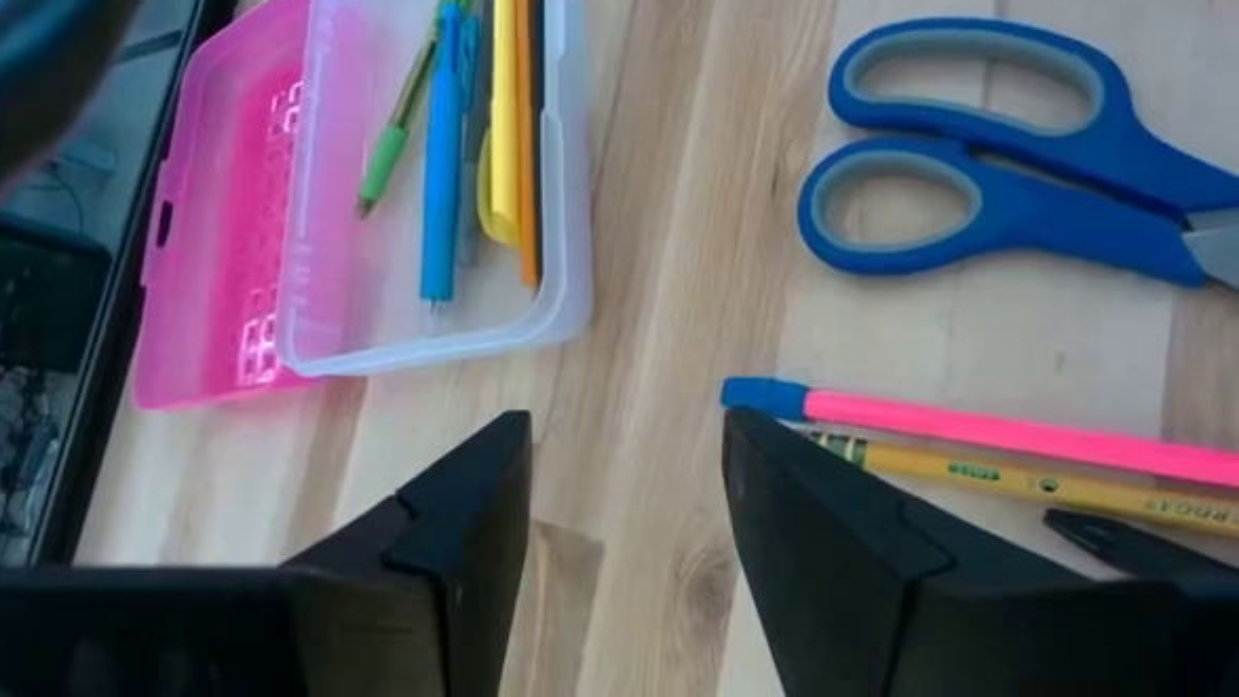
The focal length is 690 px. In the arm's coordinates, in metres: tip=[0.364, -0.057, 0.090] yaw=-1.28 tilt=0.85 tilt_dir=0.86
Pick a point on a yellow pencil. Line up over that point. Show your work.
Yellow pencil: pixel (1204, 514)
Where the gripper would land: (793, 492)
Error right in the picture ≈ 0.084 m
Error up in the picture ≈ -0.008 m
Picture right, in the arm's axes = (cos(yaw), sin(yaw)) = (cos(-1.28), sin(-1.28)) = (0.287, -0.958)
Picture up, in the arm's axes = (-sin(yaw), cos(yaw)) = (0.958, 0.287)
Move = error right * picture right + error up * picture up = 0.084 * (0.287, -0.958) + (-0.008) * (0.958, 0.287) = (0.016, -0.083) m
Goal = tip + move = (0.364, -0.057) + (0.016, -0.083) = (0.380, -0.140) m
Distance to move = sqrt(0.016^2 + (-0.083)^2) = 0.085 m
Lined up already (within 0.02 m)? 0.085 >= 0.02, so no
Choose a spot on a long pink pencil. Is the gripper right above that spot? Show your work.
Long pink pencil: pixel (790, 402)
Where the gripper would land: (793, 492)
Error right in the picture ≈ 0.004 m
Error up in the picture ≈ 0.024 m
Picture right, in the arm's axes = (cos(yaw), sin(yaw)) = (cos(-1.28), sin(-1.28)) = (0.287, -0.958)
Picture up, in the arm's axes = (-sin(yaw), cos(yaw)) = (0.958, 0.287)
Move = error right * picture right + error up * picture up = 0.004 * (0.287, -0.958) + 0.024 * (0.958, 0.287) = (0.024, 0.003) m
Goal = tip + move = (0.364, -0.057) + (0.024, 0.003) = (0.388, -0.054) m
Distance to move = sqrt(0.024^2 + 0.003^2) = 0.024 m
Lined up (within 0.02 m)? 0.024 >= 0.02, so no
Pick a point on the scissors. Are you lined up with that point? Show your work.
Scissors: pixel (1157, 229)
Where the gripper would land: (793, 492)
Error right in the picture ≈ 0.090 m
Error up in the picture ≈ 0.051 m
Picture right, in the arm's axes = (cos(yaw), sin(yaw)) = (cos(-1.28), sin(-1.28)) = (0.287, -0.958)
Picture up, in the arm's axes = (-sin(yaw), cos(yaw)) = (0.958, 0.287)
Move = error right * picture right + error up * picture up = 0.090 * (0.287, -0.958) + 0.051 * (0.958, 0.287) = (0.075, -0.072) m
Goal = tip + move = (0.364, -0.057) + (0.075, -0.072) = (0.439, -0.129) m
Distance to move = sqrt(0.075^2 + (-0.072)^2) = 0.104 m
Lined up (within 0.02 m)? 0.104 >= 0.02, so no
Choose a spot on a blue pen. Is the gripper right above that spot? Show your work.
Blue pen: pixel (448, 96)
Where the gripper would land: (793, 492)
Error right in the picture ≈ -0.115 m
Error up in the picture ≈ 0.163 m
Picture right, in the arm's axes = (cos(yaw), sin(yaw)) = (cos(-1.28), sin(-1.28)) = (0.287, -0.958)
Picture up, in the arm's axes = (-sin(yaw), cos(yaw)) = (0.958, 0.287)
Move = error right * picture right + error up * picture up = -0.115 * (0.287, -0.958) + 0.163 * (0.958, 0.287) = (0.123, 0.157) m
Goal = tip + move = (0.364, -0.057) + (0.123, 0.157) = (0.487, 0.100) m
Distance to move = sqrt(0.123^2 + 0.157^2) = 0.199 m
Lined up (within 0.02 m)? 0.199 >= 0.02, so no
